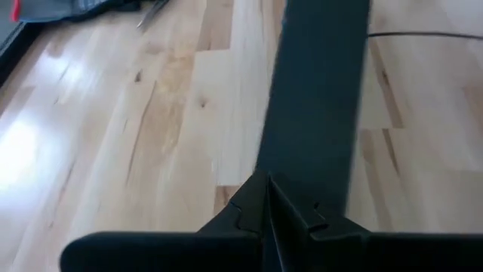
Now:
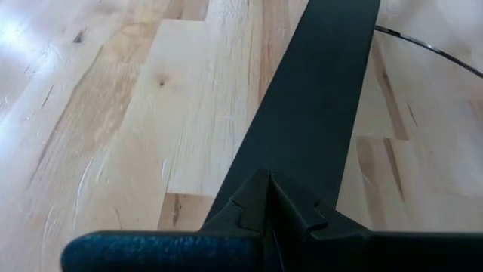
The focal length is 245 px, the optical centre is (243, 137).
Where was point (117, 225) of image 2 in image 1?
[186, 210]
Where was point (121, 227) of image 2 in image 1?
[189, 211]
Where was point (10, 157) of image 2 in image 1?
[110, 170]
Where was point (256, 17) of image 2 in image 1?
[270, 38]
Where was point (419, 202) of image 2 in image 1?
[413, 178]
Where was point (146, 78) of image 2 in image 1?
[191, 102]
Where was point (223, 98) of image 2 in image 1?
[250, 111]
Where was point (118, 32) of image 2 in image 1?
[165, 68]
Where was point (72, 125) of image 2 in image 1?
[145, 144]
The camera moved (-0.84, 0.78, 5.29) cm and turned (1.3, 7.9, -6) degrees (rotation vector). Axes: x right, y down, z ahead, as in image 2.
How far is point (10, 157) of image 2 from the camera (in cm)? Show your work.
Same point in image 1: (110, 170)
Lens distortion: small
With the camera's turn undone = (110, 170) rotated by (-1.3, -7.9, 6) degrees = (59, 162)
Shift in x = 59 - 10 = 49 px
Pixels from centre = 59 - 243 = -184 px
Depth = (focal length * move right - pixels from centre * move ahead) / shift = (245 * (-0.84) - (-184) * 5.29) / 49 = (-205.8 - (-973.36)) / 49 = 767.56 / 49 = 15.7 cm
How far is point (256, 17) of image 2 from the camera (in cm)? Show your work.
Same point in image 1: (270, 38)
Lens distortion: small
With the camera's turn undone = (270, 38) rotated by (-1.3, -7.9, 6) degrees = (246, 47)
Shift in y = 47 - 17 = 30 px
Pixels from centre = 47 - 137 = -90 px
Depth = (focal length * move down - pixels from centre * move ahead) / shift = (245 * 0.78 - (-90) * 5.29) / 30 = (191.1 - (-476.1)) / 30 = 667.2 / 30 = 22.2 cm
